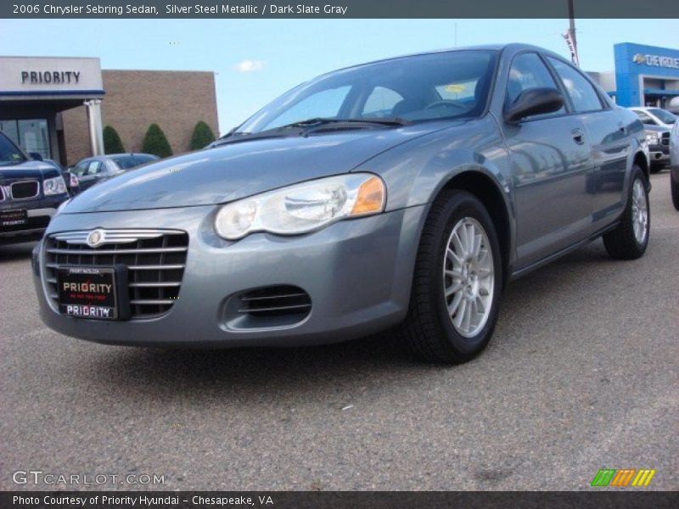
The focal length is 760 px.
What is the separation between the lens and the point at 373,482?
226 cm

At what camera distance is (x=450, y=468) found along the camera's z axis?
2.33m

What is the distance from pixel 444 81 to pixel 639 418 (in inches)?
83.1

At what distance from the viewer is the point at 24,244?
10773 mm

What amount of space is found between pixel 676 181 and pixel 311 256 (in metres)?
6.63

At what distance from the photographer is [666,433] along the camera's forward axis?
2.49 m

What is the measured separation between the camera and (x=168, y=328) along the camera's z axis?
2.83 meters

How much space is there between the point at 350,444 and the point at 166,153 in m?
34.1

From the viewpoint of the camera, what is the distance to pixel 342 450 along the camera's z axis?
250 cm

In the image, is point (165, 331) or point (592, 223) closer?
point (165, 331)

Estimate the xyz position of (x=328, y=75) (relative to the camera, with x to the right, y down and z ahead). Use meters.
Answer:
(-0.07, -1.12, 4.76)

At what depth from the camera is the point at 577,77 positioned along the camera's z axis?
520 cm

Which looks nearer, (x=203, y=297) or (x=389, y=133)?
(x=203, y=297)

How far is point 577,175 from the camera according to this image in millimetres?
4418

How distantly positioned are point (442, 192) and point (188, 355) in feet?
4.81

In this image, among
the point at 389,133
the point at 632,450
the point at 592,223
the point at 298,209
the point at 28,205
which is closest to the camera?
the point at 632,450

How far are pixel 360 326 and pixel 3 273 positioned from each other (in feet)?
18.5

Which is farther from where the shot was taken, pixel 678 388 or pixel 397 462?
pixel 678 388

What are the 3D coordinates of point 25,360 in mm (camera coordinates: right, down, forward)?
(-1583, 538, 3840)

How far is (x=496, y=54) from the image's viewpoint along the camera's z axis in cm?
420

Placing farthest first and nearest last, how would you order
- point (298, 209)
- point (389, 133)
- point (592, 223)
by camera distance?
point (592, 223)
point (389, 133)
point (298, 209)

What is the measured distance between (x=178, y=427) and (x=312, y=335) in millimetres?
594

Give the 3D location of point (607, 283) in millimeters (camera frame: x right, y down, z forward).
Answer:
(1727, 189, 4906)
